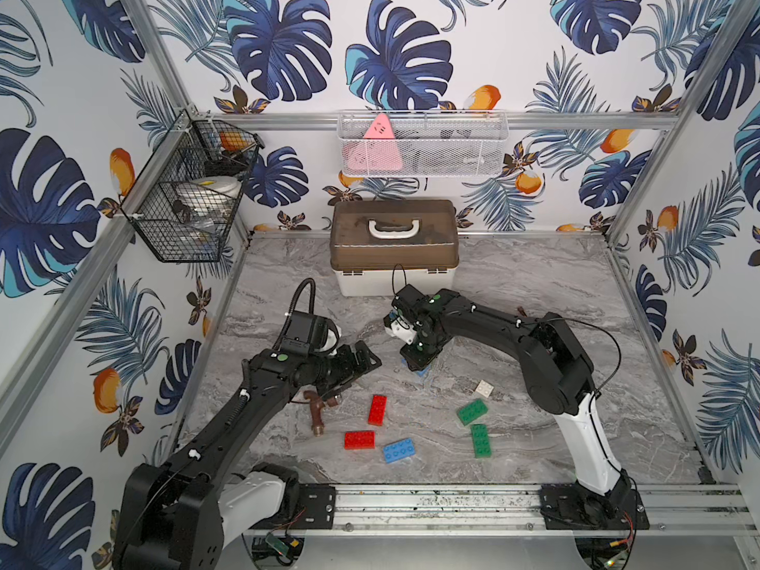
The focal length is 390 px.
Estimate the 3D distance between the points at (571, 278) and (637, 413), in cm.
40.0
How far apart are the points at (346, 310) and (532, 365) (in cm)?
62.3
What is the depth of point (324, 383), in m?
0.706
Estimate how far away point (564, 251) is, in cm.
120.2
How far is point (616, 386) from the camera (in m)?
0.922
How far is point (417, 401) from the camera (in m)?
0.897
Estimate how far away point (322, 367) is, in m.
0.701
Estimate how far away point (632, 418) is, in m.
0.872
